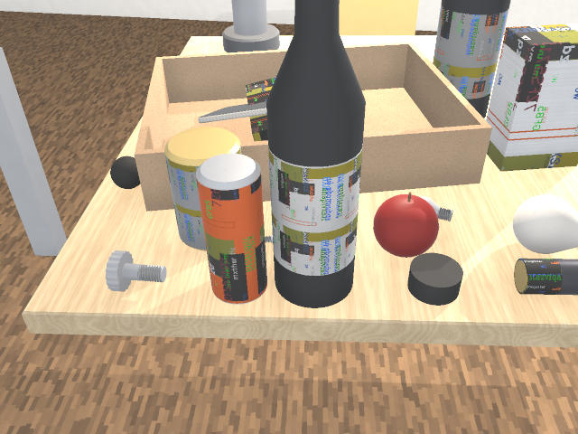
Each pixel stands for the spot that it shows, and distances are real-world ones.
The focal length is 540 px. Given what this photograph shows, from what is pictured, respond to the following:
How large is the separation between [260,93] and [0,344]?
1261 millimetres

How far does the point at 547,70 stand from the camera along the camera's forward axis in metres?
0.598

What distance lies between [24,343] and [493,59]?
4.830 feet

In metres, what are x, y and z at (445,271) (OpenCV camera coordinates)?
(0.144, 0.050, 0.494)

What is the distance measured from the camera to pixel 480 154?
629 mm

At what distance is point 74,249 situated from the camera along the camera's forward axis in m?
0.567

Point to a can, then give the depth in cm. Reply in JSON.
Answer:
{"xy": [233, 226], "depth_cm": 43.9}

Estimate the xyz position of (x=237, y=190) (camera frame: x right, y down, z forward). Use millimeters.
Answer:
(-40, -21, 420)

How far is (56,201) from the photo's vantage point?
2172mm

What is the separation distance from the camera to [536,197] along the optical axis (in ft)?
1.740

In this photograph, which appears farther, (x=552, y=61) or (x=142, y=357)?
(x=142, y=357)

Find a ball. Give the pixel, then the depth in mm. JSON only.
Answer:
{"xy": [125, 173], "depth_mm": 632}

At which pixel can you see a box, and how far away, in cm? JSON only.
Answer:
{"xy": [536, 99], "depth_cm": 61.9}

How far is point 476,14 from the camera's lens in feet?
2.259

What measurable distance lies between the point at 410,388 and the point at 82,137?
77.39 inches

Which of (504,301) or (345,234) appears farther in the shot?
(504,301)

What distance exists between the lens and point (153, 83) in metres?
0.732

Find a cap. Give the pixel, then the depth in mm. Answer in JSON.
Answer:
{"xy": [434, 278], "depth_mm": 487}

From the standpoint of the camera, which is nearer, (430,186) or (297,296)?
(297,296)

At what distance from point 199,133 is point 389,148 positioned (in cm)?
21.7

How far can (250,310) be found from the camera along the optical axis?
491 mm
